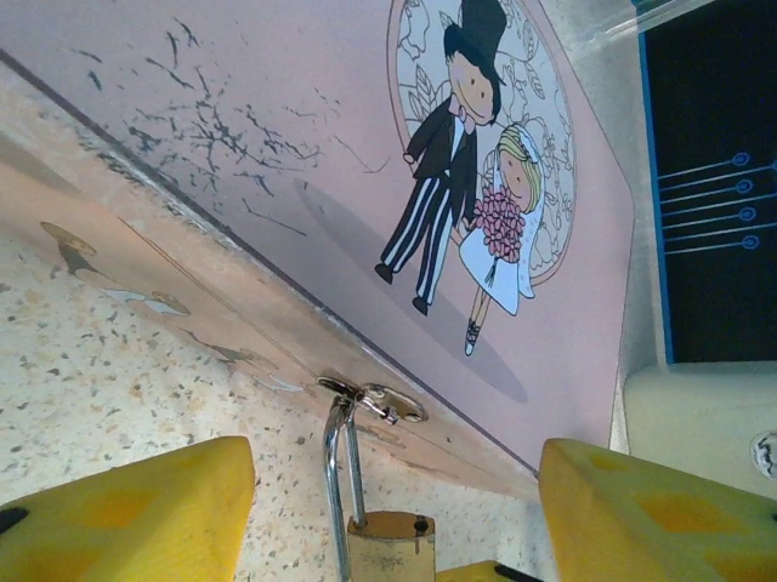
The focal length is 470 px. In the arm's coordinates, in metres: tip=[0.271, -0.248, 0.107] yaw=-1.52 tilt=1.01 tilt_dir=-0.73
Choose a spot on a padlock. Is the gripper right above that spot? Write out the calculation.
Padlock: at (386, 546)
Where the gripper would land: (180, 425)
Offset right in the image ≈ 0.048 m
Offset up in the image ≈ -0.038 m
Image right, in the arm's axes = (cos(yaw), sin(yaw)) = (cos(-1.52), sin(-1.52)) = (0.051, -0.999)
Image up, in the arm's axes = (-sin(yaw), cos(yaw)) = (0.999, 0.051)
Move = offset right * image right + offset up * image up = 0.048 * (0.051, -0.999) + (-0.038) * (0.999, 0.051) = (-0.036, -0.050) m
Goal = tip + move = (0.271, -0.248) + (-0.036, -0.050) = (0.235, -0.298) m
Distance to move = sqrt((-0.036)^2 + (-0.050)^2) = 0.062 m
Lined up (within 0.02 m)? 0.062 >= 0.02, so no
